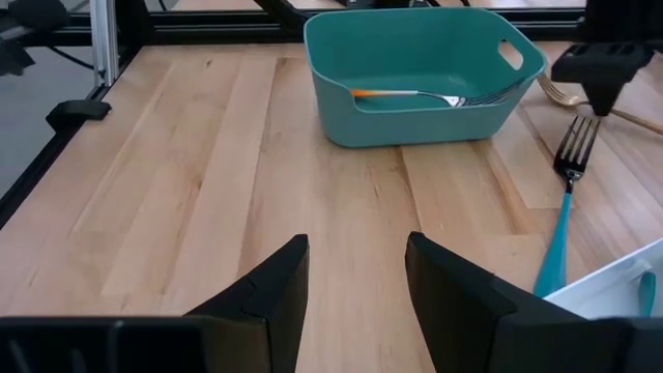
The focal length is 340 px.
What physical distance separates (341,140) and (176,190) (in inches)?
6.03

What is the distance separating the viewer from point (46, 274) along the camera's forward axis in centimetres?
23.7

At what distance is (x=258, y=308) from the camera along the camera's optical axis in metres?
0.060

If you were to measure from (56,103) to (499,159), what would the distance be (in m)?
0.481

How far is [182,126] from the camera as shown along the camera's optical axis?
35.0 cm

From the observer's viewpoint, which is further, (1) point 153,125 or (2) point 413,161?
(1) point 153,125

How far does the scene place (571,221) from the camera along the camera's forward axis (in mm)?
268

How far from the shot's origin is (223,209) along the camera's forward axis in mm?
275

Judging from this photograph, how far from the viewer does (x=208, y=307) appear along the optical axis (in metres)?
0.061

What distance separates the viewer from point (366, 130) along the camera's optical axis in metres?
0.305

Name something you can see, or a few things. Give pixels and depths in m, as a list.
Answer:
- gold tines [551, 94]: 0.379 m
- orange-handled fork [388, 92]: 0.379 m

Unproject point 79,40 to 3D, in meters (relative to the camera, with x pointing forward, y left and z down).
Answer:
(0.463, 0.349, -0.206)

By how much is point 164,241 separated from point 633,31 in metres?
0.422

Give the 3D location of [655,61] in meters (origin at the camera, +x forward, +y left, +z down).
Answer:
(0.440, -0.430, -0.167)

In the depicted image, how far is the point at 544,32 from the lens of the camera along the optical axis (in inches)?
18.82

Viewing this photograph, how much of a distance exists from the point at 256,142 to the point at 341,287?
17.3 centimetres

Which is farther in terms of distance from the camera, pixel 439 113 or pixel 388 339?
pixel 439 113

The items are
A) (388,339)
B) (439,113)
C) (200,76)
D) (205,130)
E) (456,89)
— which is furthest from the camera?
(200,76)
